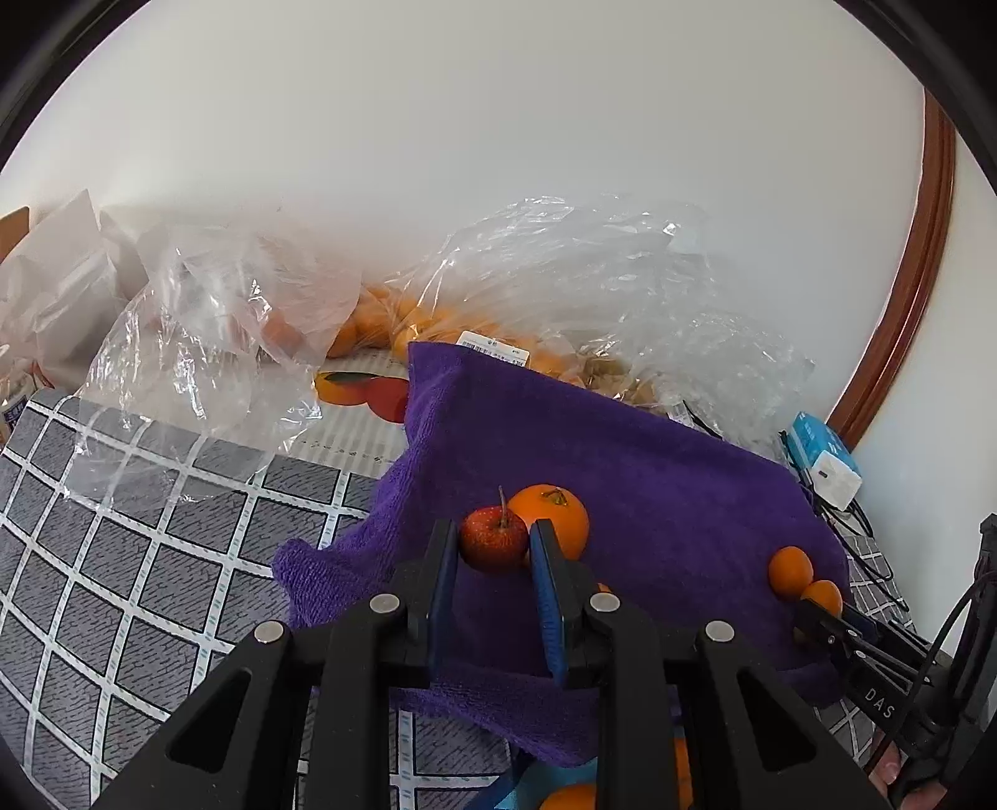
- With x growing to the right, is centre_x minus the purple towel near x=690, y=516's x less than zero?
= yes
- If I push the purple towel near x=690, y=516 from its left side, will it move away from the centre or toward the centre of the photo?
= away from the centre
